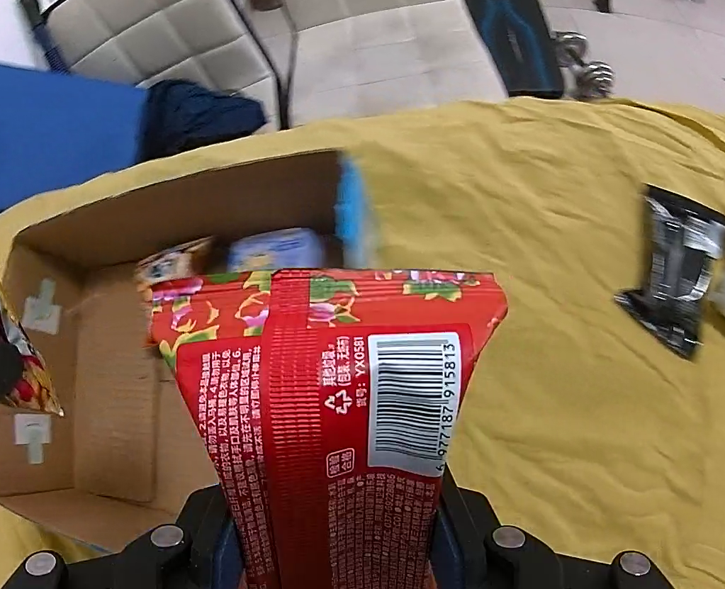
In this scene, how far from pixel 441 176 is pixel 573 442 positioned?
0.757 feet

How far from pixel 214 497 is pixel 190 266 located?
0.889 ft

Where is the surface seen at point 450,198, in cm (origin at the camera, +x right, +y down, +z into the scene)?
(7.1, -7.8, 34.3)

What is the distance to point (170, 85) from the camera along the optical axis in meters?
0.793

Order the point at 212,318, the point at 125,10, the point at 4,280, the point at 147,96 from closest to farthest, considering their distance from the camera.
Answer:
the point at 212,318 < the point at 4,280 < the point at 125,10 < the point at 147,96

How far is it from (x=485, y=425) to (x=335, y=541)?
230 mm

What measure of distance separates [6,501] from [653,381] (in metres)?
0.543

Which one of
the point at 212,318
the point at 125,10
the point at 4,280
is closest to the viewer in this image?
the point at 212,318

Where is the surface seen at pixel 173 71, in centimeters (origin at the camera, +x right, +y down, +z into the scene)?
(-40.1, -50.2, 80.8)

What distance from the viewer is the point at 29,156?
0.576 metres

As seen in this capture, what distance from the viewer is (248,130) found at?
31.76 inches

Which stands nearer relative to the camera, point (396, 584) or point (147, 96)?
point (396, 584)

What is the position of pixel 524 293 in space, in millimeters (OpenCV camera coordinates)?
(122, -2, 314)

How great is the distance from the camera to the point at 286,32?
0.913 meters

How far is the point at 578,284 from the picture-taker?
307mm

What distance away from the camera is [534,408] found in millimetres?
289

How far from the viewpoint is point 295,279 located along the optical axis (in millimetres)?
98

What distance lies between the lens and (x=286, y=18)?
2.861ft

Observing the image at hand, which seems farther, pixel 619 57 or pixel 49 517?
pixel 619 57

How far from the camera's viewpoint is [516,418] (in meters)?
0.290

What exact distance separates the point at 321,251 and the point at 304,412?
251 mm

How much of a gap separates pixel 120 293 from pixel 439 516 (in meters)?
0.403

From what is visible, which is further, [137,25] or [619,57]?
[619,57]
